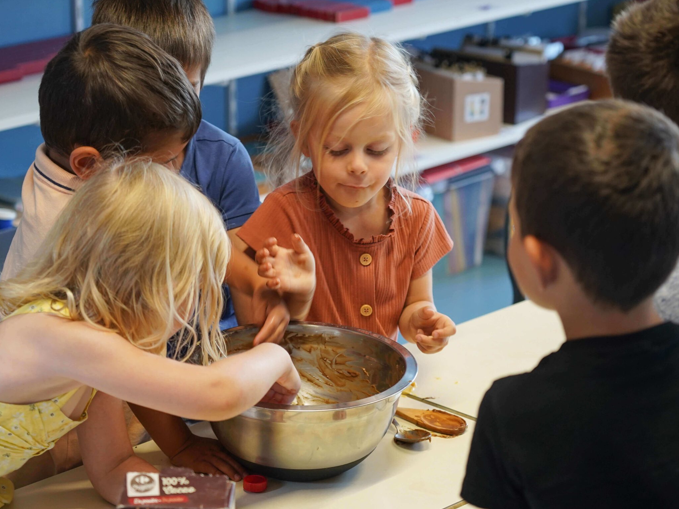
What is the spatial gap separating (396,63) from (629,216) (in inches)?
32.4

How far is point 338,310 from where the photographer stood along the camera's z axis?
1.52m

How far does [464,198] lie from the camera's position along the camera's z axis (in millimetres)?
3454

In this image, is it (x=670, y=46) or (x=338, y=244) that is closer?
(x=670, y=46)

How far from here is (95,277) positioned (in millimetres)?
1013

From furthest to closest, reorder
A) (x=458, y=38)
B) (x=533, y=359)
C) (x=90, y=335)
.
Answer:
(x=458, y=38)
(x=533, y=359)
(x=90, y=335)

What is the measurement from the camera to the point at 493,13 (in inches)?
121

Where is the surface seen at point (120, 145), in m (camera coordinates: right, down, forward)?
(-0.29, -0.15, 1.18)

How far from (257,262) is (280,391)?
34 centimetres

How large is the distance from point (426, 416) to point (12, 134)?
5.99ft

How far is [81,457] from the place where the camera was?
1.22 m

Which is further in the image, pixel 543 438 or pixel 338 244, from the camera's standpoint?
pixel 338 244

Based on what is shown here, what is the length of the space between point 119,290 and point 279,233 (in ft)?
1.71

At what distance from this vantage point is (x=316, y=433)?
108 cm

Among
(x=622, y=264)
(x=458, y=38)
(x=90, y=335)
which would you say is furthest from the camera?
(x=458, y=38)

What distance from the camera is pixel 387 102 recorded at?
142 centimetres

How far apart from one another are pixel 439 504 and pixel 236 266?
571 mm

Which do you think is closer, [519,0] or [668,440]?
[668,440]

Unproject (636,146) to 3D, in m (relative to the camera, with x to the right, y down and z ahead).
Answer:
(0.24, -0.09, 0.73)

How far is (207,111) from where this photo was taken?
305cm

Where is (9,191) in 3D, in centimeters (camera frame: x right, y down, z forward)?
(-93, -18, 246)

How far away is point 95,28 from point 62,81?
10cm

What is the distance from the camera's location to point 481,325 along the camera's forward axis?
1647mm
